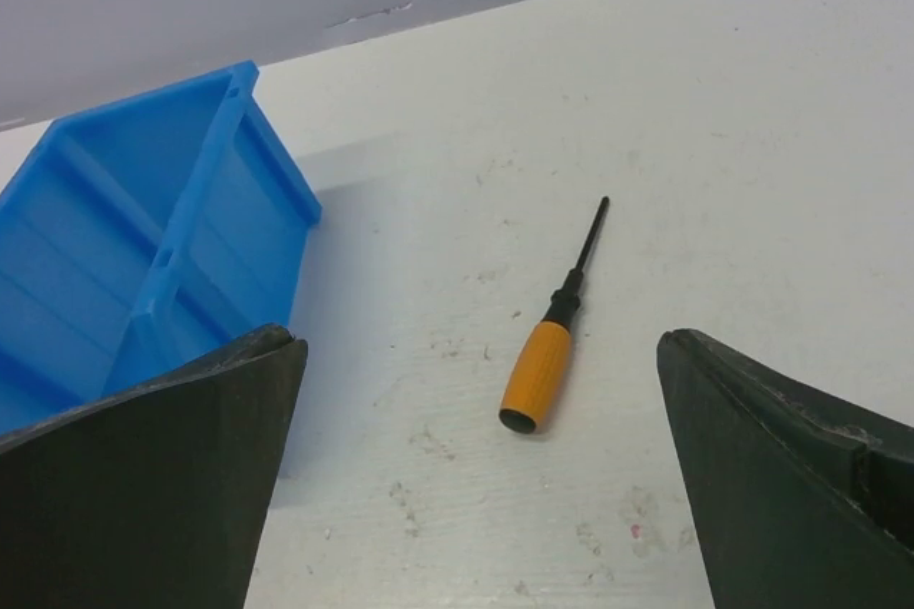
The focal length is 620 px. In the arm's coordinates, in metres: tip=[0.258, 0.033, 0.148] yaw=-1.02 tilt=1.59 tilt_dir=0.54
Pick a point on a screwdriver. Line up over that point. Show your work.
Screwdriver: at (537, 371)
Where the gripper would land: (580, 538)
Error right in the picture ≈ -0.011 m
Error up in the picture ≈ 0.071 m
Picture right, in the arm's axes = (cos(yaw), sin(yaw)) = (cos(-1.02), sin(-1.02)) = (0.523, -0.852)
Picture up, in the arm's axes = (-sin(yaw), cos(yaw)) = (0.852, 0.523)
Move = error right × picture right + error up × picture up = -0.011 × (0.523, -0.852) + 0.071 × (0.852, 0.523) = (0.055, 0.047) m
Target = tip + move = (0.258, 0.033) + (0.055, 0.047) = (0.313, 0.080) m
Length of the move = √(0.055² + 0.047²) = 0.072 m
Lined up before the move (within 0.02 m)? 0.072 ≥ 0.02, so no
